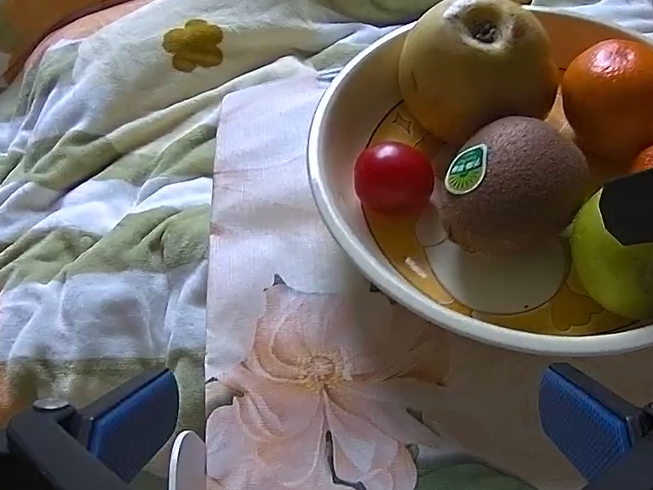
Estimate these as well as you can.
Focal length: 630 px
Input: Would the gripper, opening to 11 centimetres, be wide enough for the kiwi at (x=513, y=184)?
Output: Yes.
Input: If we moved the kiwi instead of the camera, which way sideways would it need to go to be horizontally centred in the photo?
Output: left
Input: For the kiwi, the stationary target, which direction must the cherry tomato at (x=392, y=176) be moved horizontally in the image?
Output: right
